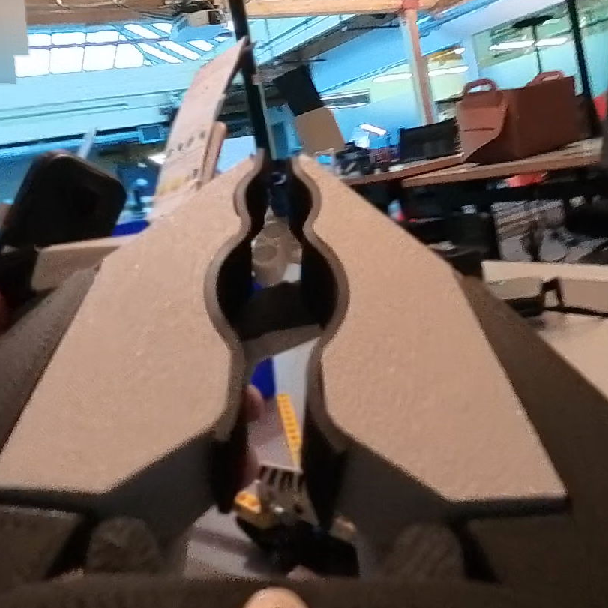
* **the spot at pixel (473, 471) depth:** 7 cm
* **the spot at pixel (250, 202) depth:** 11 cm
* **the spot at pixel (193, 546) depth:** 35 cm
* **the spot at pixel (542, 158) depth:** 203 cm
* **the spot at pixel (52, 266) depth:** 16 cm
